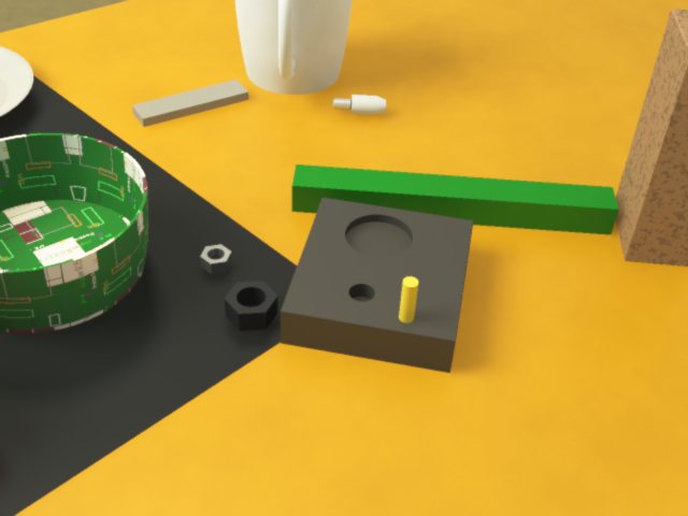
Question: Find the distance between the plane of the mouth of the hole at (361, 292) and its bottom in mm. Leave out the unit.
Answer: 10

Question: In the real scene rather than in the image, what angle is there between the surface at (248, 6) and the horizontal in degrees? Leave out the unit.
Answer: 87

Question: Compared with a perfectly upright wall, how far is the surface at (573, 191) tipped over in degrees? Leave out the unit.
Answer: 90

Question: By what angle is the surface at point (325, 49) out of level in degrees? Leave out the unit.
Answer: 84

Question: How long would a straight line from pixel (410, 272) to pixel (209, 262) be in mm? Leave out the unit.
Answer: 118

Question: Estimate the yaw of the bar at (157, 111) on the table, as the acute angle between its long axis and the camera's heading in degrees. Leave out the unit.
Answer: 57

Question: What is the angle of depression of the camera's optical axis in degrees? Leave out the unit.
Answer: 41

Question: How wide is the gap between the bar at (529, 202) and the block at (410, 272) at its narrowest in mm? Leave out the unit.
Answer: 15

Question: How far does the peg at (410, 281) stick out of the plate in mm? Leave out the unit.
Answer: 26

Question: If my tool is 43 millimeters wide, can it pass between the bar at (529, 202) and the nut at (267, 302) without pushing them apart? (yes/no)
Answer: yes

